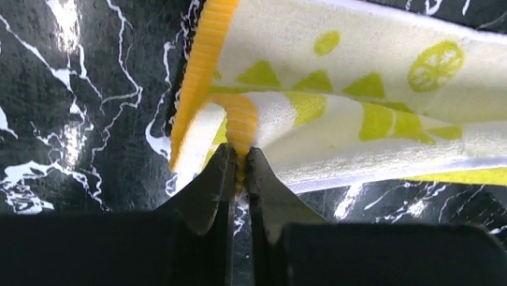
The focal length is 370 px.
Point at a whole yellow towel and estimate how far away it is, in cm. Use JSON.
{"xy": [351, 90], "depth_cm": 20.6}
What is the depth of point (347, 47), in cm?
18.8
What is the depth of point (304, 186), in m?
0.172
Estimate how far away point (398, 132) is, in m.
0.199
